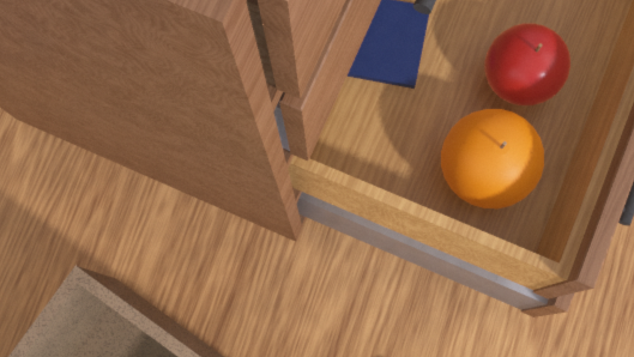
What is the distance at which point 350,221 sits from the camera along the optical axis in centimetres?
63.5

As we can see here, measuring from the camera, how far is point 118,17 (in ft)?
0.91

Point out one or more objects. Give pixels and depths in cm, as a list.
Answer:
- tile [392, 46]: 61.4 cm

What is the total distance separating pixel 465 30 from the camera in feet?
2.05

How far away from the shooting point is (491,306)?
715 millimetres

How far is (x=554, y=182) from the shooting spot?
0.60 meters

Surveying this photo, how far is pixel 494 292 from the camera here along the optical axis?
2.205 feet

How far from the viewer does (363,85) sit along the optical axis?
616 millimetres

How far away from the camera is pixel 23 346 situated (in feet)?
1.96
